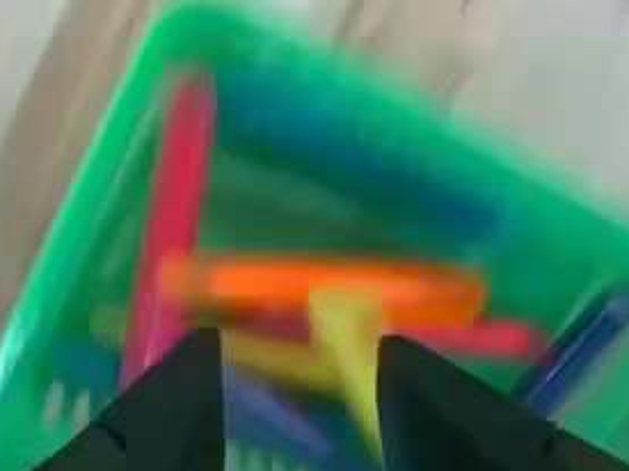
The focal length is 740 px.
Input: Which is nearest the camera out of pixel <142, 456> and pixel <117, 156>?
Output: Pixel <142, 456> sits closer.
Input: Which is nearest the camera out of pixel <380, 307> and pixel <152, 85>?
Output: Pixel <152, 85> sits closer.
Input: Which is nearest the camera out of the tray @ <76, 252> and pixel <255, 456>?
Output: The tray @ <76, 252> sits closer.
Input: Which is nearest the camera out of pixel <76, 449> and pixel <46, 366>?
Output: Pixel <76, 449> sits closer.
